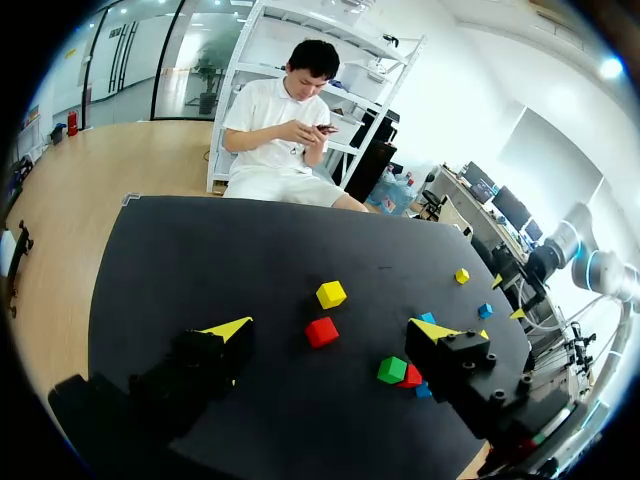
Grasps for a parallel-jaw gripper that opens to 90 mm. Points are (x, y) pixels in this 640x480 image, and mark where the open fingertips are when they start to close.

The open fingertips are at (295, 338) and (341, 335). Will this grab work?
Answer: Yes

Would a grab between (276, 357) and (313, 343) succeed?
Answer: No

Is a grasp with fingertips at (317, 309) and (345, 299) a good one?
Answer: Yes

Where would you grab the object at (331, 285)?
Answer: [[319, 281], [338, 316]]

